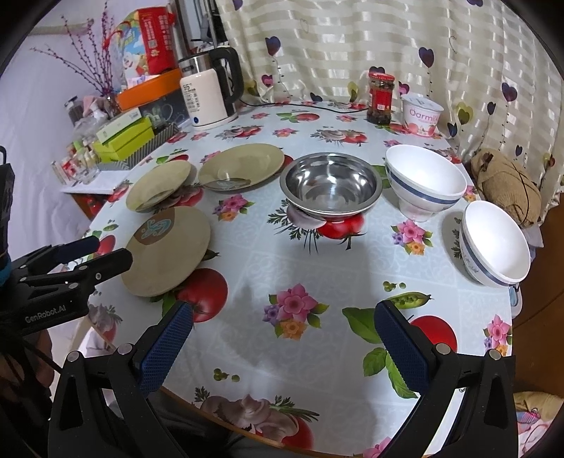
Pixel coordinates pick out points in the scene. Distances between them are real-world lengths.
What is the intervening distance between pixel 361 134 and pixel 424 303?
0.381 metres

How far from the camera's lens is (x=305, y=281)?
21.8cm

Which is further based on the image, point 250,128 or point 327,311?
point 250,128

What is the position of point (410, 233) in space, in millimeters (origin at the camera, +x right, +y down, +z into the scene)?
(160, -7, 236)

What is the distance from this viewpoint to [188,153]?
452 mm

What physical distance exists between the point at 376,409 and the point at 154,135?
80.0cm

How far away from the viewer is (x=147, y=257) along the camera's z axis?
0.857 ft

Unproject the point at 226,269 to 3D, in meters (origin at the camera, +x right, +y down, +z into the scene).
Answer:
(-0.063, 0.034, 0.238)

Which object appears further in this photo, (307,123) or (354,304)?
(307,123)

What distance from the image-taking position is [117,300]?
22.5cm

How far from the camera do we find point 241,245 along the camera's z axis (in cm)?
25.8

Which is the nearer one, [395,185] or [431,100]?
[395,185]

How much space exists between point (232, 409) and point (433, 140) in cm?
62.1

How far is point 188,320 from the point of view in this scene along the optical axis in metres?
0.097

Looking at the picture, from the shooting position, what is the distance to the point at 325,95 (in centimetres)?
55.6

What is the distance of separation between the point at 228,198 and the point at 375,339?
0.886ft

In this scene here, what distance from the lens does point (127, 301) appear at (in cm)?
22.3
